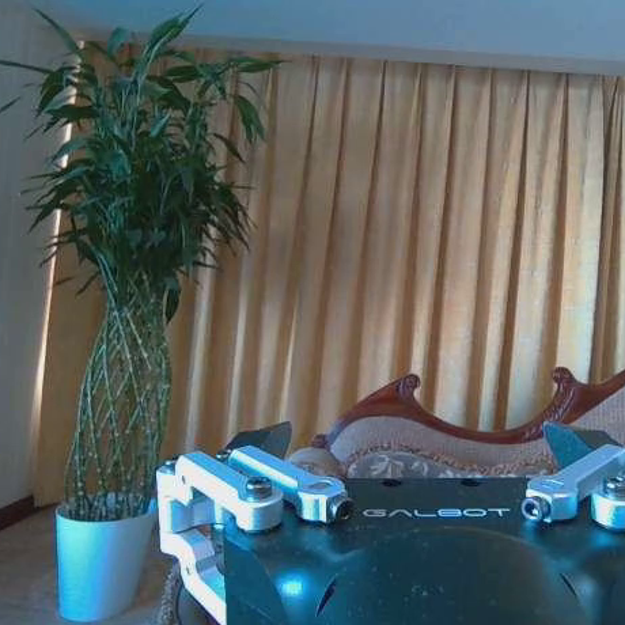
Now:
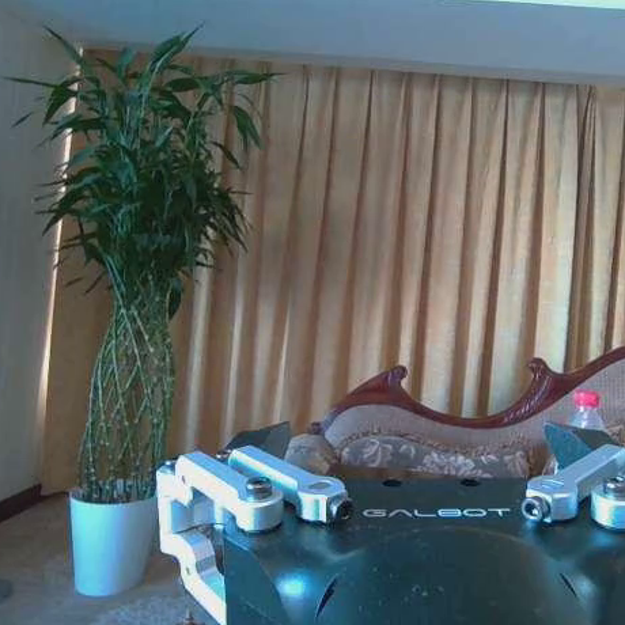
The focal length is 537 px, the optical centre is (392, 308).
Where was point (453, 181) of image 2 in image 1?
[470, 178]
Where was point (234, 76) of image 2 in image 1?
[237, 63]
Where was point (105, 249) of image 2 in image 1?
[97, 246]
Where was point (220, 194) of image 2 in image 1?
[222, 190]
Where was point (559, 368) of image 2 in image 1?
[584, 379]
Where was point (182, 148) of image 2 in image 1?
[182, 140]
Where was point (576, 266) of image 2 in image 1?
[602, 269]
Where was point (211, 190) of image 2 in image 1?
[211, 185]
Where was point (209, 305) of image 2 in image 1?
[212, 307]
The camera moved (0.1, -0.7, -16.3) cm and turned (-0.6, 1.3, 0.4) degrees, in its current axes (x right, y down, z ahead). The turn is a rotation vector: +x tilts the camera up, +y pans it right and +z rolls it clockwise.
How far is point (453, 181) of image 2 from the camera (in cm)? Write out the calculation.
Same point in image 1: (470, 178)
Lens distortion: small
Without the rotation = (470, 178) rotated by (0.6, -1.3, -0.4) degrees = (457, 172)
Disparity in y = 172 − 181 = -9 px, too small to triangulate
Estimated depth ≈ 273.3 cm
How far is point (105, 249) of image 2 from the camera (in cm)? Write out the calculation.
Same point in image 1: (97, 246)
Lens distortion: small
Without the rotation = (97, 246) rotated by (0.6, -1.3, -0.4) degrees = (80, 242)
Disparity in x = 80 − 105 = -25 px
Pixels from centre = 80 − 392 = -312 px
Depth = (focal length × move right − pixels from centre × move ahead) / disparity = (537 × 0.1 − (-312) × (-16.3)) / (-25) = (53.7 − 5085.6) / (-25) = -5031.9 / (-25) = 201.3 cm
